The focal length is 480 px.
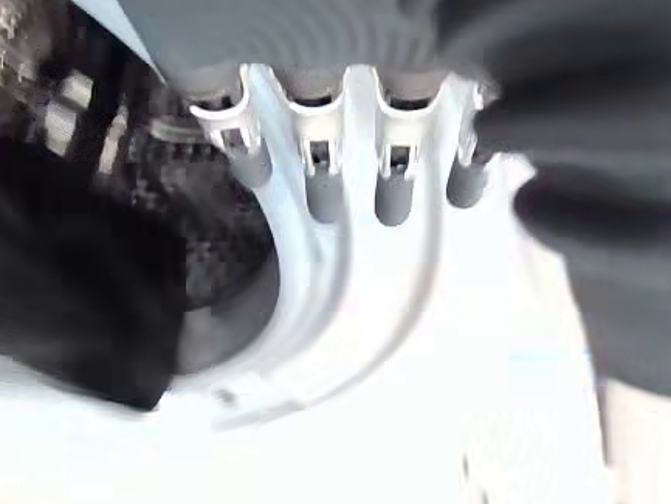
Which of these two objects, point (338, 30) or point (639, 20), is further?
point (338, 30)

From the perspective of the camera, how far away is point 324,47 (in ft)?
0.220

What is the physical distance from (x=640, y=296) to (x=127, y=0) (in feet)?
0.243

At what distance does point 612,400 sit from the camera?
8.2 cm

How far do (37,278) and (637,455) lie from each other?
7.25 inches

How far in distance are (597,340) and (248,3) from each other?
0.218ft

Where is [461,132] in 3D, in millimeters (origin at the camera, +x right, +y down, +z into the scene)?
(34, -32, 133)

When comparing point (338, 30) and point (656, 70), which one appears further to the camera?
point (338, 30)

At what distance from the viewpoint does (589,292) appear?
0.063 m

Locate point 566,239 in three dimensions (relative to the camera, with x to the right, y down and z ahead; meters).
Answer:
(0.029, -0.002, 0.060)

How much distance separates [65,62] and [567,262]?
0.707ft

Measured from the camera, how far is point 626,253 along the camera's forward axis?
0.178 ft

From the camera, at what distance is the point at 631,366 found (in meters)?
0.072

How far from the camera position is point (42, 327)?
17.5cm

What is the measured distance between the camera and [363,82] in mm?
135

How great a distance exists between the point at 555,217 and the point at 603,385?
4.0 cm

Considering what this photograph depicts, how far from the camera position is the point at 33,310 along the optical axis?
17.3 cm

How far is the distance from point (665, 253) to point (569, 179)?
0.014 m

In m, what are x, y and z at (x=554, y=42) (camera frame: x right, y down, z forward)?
(0.021, -0.019, 0.047)

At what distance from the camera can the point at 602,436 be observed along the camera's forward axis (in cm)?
9.2
